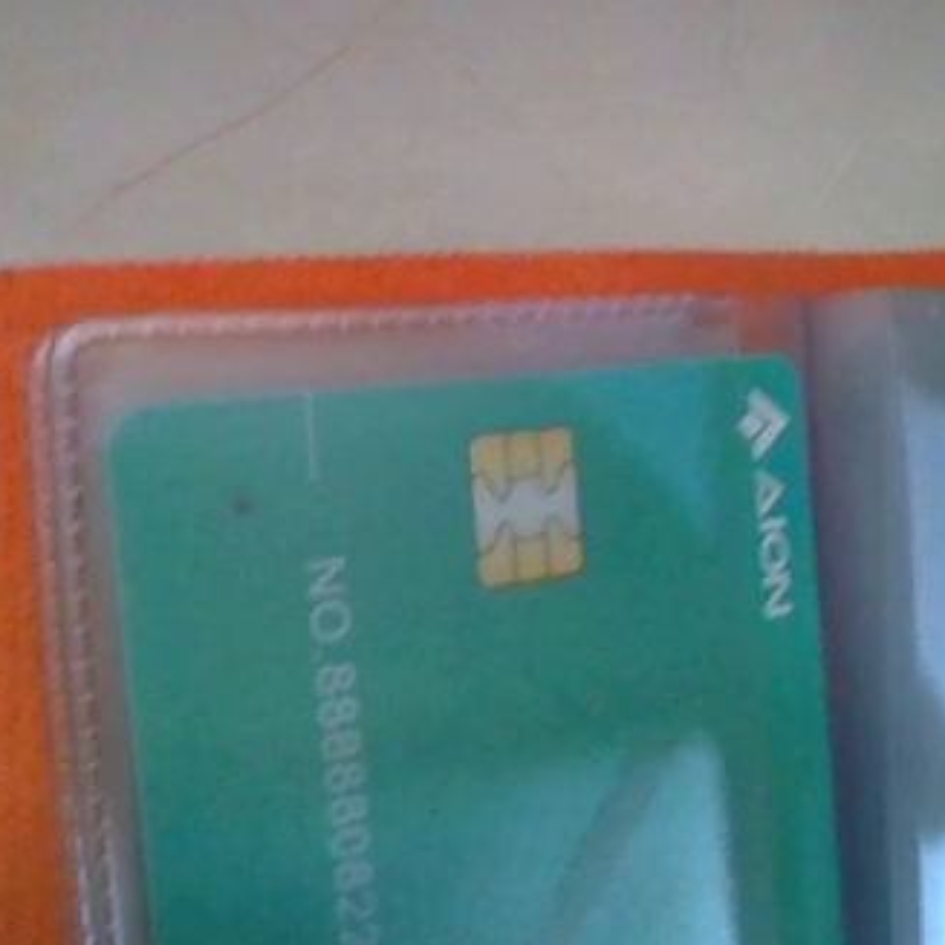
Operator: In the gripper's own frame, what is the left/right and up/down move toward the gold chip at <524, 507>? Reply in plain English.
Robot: The gripper is lined up with the gold chip at <524, 507> once it moves 1 cm to the left and 3 cm up.
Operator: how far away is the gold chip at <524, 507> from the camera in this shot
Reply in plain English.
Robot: The gold chip at <524, 507> appears at a camera distance of 8 cm.
